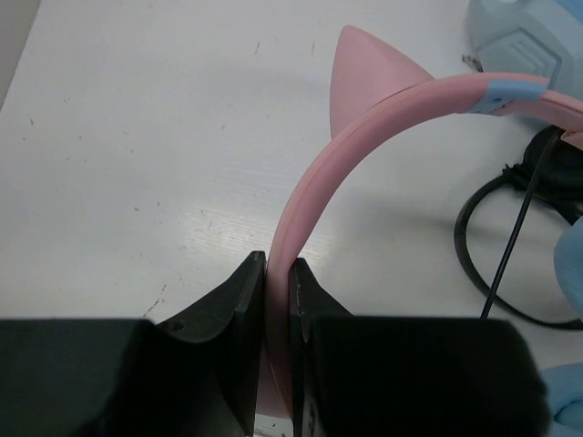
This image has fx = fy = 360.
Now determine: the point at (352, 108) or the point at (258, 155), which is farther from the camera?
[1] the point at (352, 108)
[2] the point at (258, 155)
2
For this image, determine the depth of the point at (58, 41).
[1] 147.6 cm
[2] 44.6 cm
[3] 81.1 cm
2
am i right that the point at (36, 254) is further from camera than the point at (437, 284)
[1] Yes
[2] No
1
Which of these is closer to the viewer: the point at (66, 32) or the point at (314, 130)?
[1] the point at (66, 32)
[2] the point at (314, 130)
2
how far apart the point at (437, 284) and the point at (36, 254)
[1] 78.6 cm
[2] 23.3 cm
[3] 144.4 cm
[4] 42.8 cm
4
